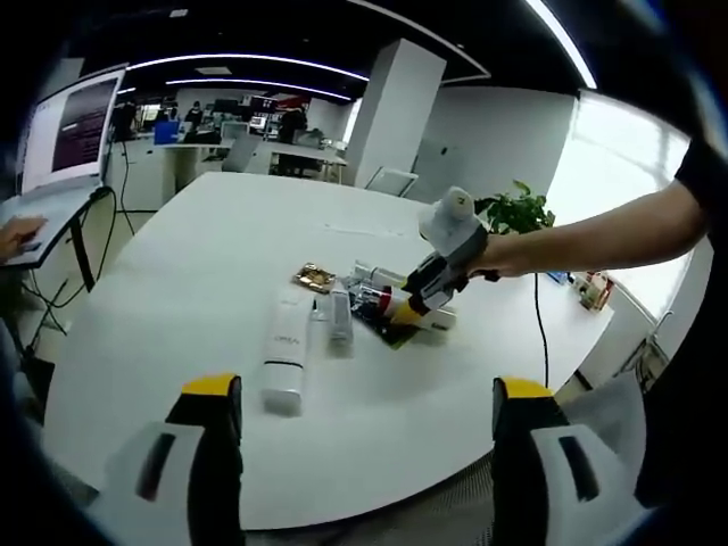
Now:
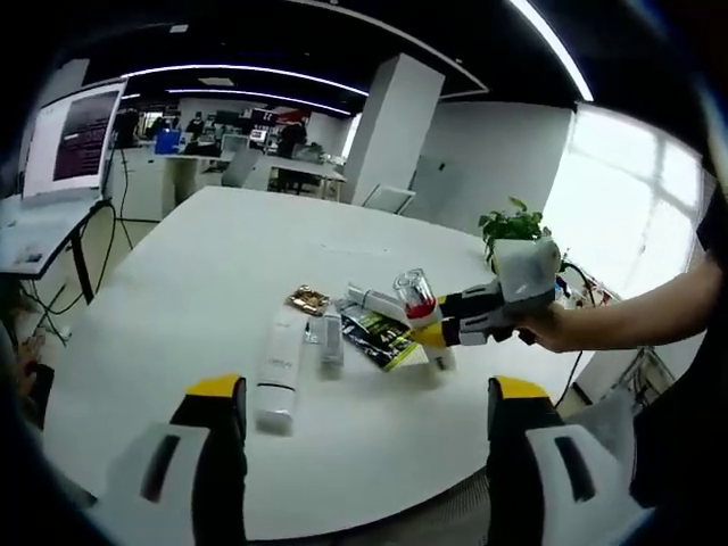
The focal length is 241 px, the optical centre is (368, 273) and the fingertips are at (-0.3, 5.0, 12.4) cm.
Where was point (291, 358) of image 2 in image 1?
[298, 335]
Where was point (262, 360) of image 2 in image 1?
[267, 338]
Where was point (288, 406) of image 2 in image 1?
[296, 385]
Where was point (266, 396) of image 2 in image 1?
[274, 374]
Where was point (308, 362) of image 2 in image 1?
[316, 339]
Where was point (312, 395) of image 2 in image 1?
[320, 373]
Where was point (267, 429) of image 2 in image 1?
[275, 409]
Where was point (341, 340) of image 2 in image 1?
[350, 317]
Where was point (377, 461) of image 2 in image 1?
[387, 443]
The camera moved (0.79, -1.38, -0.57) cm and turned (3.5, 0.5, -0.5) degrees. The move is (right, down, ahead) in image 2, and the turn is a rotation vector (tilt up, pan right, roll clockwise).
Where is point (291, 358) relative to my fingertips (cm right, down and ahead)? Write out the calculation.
Same point in image 1: (298, 335)
Lens distortion: small
With the camera's turn undone = (298, 335) rotated by (-3.5, -0.5, 0.5) degrees = (294, 351)
Disparity in y = 351 − 358 = -7 px, too small to triangulate
Estimated depth ≈ 25.9 cm
Right of the camera ≈ -9.0 cm
Down from the camera ≈ 10.0 cm
Offset = (right, down, depth) − fingertips = (-9.0, 10.0, 25.9) − (-0.3, 5.0, 12.4) = (-8.7, 5.0, 13.5) cm
Is that point where the fingertips would close? no
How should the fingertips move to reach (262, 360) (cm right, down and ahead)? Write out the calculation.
Same point in image 1: (267, 338)
Lens distortion: too large to triangulate
Estimated depth ≈ 24.8 cm
Right of the camera ≈ -12.4 cm
Down from the camera ≈ 10.1 cm
Offset = (right, down, depth) − fingertips = (-12.4, 10.1, 24.8) − (-0.3, 5.0, 12.4) = (-12.1, 5.1, 12.4) cm
Is that point where the fingertips would close? no
